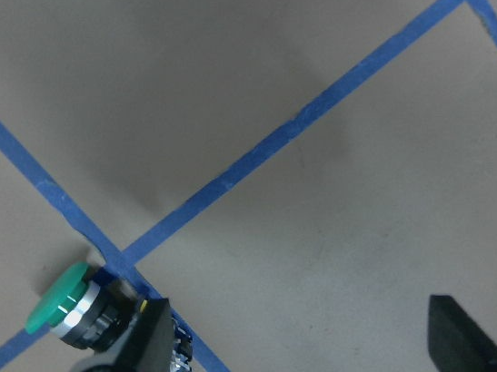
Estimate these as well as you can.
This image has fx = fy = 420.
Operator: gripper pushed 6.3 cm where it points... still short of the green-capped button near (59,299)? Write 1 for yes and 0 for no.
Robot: 0
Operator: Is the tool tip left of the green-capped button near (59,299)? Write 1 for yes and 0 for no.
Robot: 0
